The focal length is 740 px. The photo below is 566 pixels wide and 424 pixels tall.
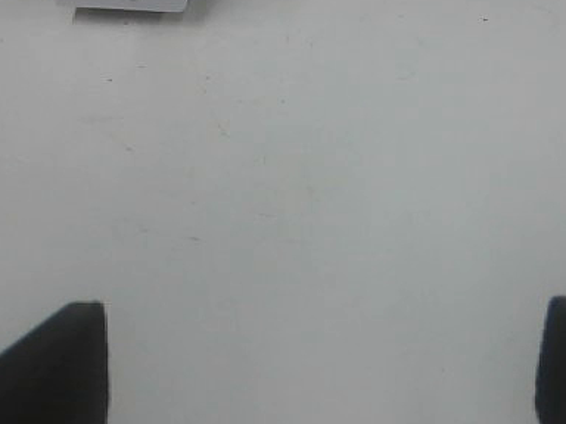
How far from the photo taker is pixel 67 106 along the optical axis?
0.492 m

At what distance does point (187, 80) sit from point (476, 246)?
224mm

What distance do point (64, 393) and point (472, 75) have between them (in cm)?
44.4

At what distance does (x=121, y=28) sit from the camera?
1.758ft

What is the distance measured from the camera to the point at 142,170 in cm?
45.8

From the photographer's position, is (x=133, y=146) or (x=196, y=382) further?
(x=133, y=146)

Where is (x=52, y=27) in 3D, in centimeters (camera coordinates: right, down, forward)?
(-16.7, -13.5, 53.9)

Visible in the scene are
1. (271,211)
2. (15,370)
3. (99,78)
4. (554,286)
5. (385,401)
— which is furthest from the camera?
(99,78)

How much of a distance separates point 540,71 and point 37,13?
366 mm

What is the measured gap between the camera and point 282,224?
1.412 ft

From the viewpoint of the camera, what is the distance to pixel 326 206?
0.436 metres

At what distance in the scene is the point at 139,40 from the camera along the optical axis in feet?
1.732

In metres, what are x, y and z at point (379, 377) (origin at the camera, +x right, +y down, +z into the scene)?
(0.049, 0.083, 0.373)

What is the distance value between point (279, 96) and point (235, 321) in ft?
0.550

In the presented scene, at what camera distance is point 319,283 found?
1.332ft

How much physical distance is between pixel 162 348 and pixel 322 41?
0.825 ft

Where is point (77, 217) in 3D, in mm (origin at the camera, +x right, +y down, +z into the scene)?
(-119, 3, 438)

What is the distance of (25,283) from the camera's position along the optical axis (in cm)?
41.4

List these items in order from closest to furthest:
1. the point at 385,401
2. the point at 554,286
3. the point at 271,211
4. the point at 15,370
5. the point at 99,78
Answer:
the point at 15,370 → the point at 385,401 → the point at 554,286 → the point at 271,211 → the point at 99,78

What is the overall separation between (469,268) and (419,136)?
101 mm

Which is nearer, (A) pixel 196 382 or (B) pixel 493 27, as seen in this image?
(A) pixel 196 382

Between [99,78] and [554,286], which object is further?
[99,78]

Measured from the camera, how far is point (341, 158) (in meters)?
0.458
